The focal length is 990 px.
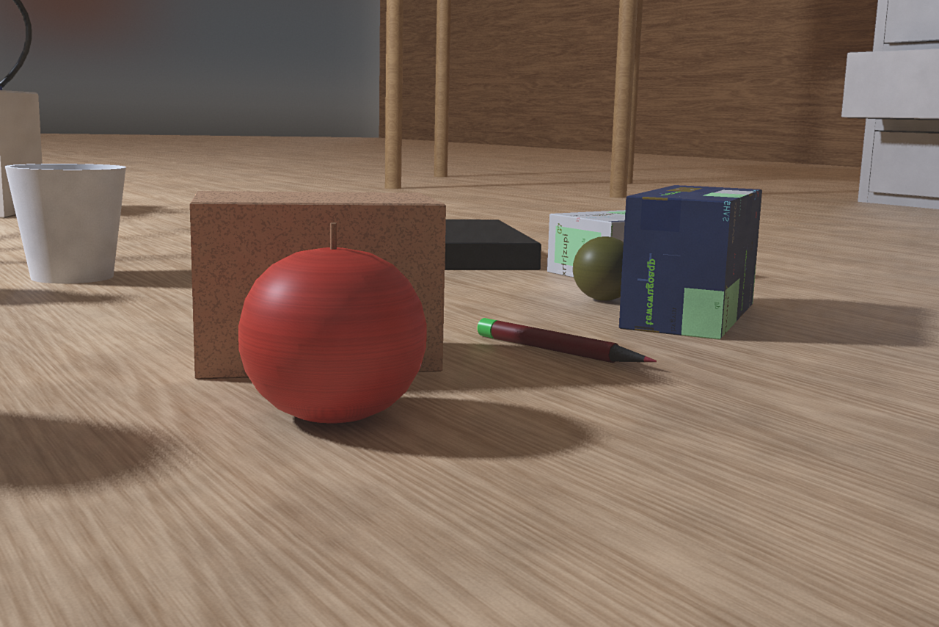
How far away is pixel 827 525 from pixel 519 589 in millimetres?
108

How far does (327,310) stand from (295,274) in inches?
0.82

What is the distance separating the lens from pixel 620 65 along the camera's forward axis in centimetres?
156.2

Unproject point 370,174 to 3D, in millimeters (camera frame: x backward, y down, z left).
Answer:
(-2070, -292, 209)

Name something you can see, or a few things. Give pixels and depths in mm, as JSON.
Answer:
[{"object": "pen", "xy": [559, 341], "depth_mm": 514}, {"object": "cup", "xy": [68, 219], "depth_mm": 672}]

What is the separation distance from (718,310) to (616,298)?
11.8cm

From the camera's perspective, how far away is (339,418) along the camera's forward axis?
1.232ft

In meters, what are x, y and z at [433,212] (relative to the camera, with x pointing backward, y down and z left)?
(-0.457, -0.047, 0.017)

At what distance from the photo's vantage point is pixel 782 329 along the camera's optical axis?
0.594 m

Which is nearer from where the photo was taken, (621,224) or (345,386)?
(345,386)

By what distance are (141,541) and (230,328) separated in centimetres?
17.9

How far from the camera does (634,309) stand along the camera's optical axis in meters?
0.577

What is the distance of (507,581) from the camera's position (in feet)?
0.855

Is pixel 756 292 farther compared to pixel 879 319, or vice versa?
pixel 756 292

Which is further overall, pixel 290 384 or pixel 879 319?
pixel 879 319

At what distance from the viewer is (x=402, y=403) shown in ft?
1.377

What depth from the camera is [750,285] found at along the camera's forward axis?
65.4cm

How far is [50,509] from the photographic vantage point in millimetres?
300
